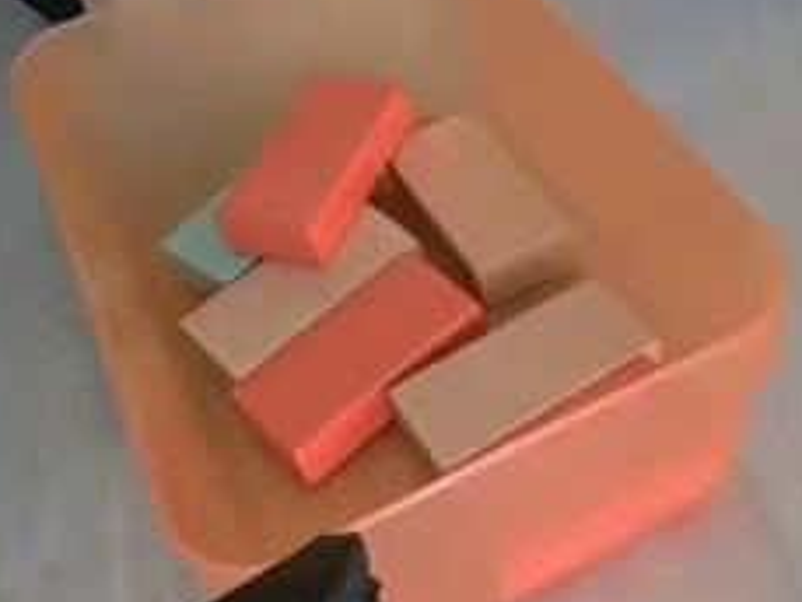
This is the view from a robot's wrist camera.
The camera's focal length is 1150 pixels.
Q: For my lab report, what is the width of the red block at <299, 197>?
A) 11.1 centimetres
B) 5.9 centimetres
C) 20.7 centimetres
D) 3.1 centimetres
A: D
